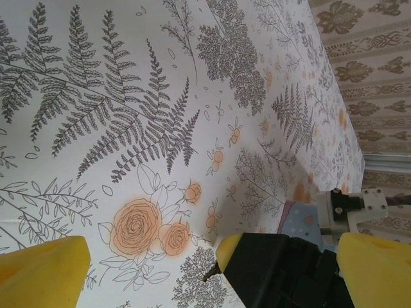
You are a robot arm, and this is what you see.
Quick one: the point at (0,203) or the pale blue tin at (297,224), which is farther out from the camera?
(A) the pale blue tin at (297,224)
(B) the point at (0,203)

(A) the pale blue tin at (297,224)

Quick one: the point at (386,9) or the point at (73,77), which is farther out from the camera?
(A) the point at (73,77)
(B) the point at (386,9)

(B) the point at (386,9)

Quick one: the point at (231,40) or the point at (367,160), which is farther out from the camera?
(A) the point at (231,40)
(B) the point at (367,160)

(B) the point at (367,160)

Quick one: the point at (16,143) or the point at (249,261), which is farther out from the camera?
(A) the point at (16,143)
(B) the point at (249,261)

(B) the point at (249,261)

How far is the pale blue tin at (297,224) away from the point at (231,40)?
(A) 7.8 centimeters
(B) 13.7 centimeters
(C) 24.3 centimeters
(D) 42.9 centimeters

(C) 24.3 centimeters

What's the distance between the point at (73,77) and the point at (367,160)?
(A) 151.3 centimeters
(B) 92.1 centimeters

(B) 92.1 centimeters

